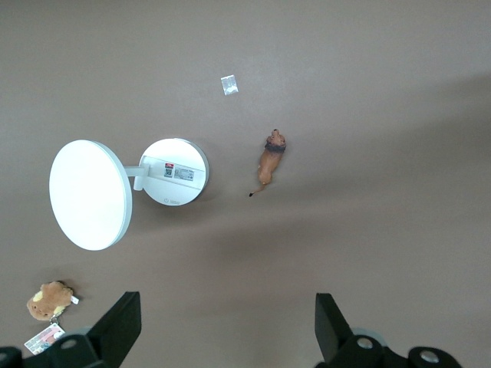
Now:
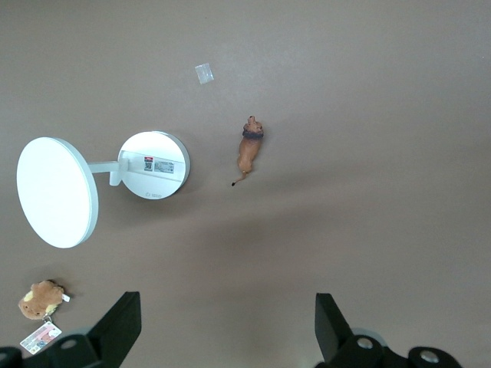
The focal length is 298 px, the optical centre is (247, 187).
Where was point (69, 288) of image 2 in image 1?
[78, 290]
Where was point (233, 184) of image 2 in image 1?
[251, 195]
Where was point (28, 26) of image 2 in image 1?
[61, 30]
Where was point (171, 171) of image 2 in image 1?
[191, 178]
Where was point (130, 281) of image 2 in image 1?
[140, 286]
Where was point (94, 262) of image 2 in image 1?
[106, 265]
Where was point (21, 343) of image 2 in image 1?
[25, 344]
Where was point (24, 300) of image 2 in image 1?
[33, 300]
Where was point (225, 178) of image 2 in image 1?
[243, 188]
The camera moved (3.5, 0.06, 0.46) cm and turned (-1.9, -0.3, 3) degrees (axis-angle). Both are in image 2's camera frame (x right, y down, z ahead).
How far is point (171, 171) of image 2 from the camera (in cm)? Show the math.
Match in image 1: (191, 178)
Lens distortion: small
With the camera's turn undone = (191, 178) rotated by (1.9, 0.3, -3) degrees = (192, 171)
Parallax in x = 192 − 171 = 21 px
Pixels from centre = 192 − 247 = -55 px
Depth = (focal length × move right − pixels from centre × move ahead) / parallax = (298 × 3.5 − (-55) × 0.46) / 21 = (1043 − (-25.3)) / 21 = 1068.3 / 21 = 50.9 cm
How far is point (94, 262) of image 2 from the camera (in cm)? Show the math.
Match in image 1: (106, 265)
Lens distortion: small
With the camera's turn undone = (106, 265) rotated by (1.9, 0.3, -3) degrees = (113, 261)
Parallax in x = 113 − 94 = 19 px
Pixels from centre = 113 − 247 = -134 px
Depth = (focal length × move right − pixels from centre × move ahead) / parallax = (298 × 3.5 − (-134) × 0.46) / 19 = (1043 − (-61.64)) / 19 = 1104.64 / 19 = 58.1 cm
